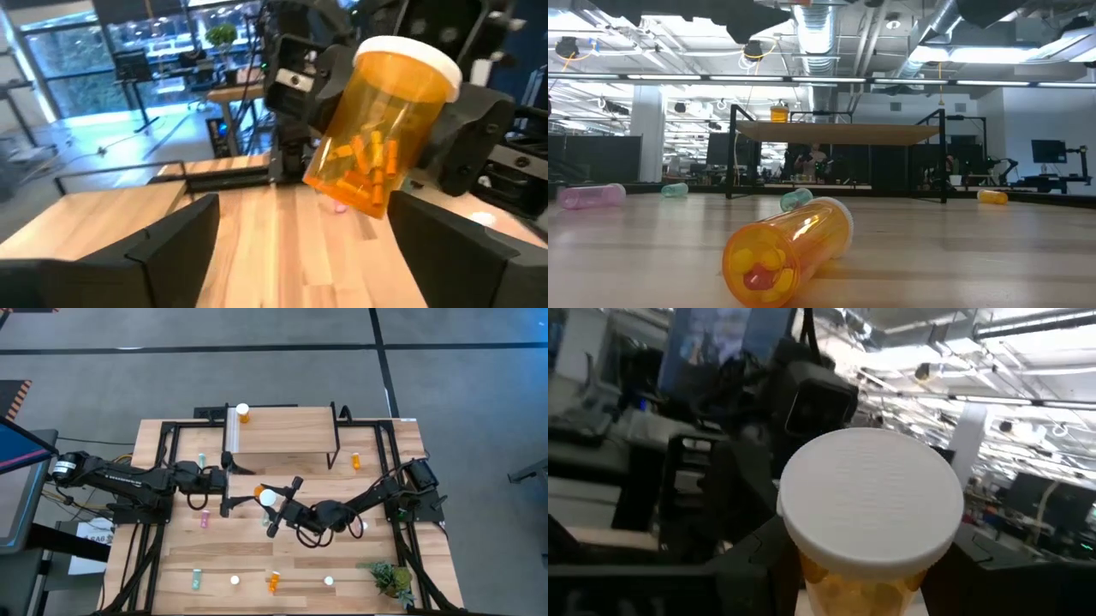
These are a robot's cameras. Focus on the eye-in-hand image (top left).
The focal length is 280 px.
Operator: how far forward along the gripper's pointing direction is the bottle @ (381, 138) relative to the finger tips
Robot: 0.6 cm
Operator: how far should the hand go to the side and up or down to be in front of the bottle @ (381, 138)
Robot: Right: 3.0 cm; up: 2.6 cm
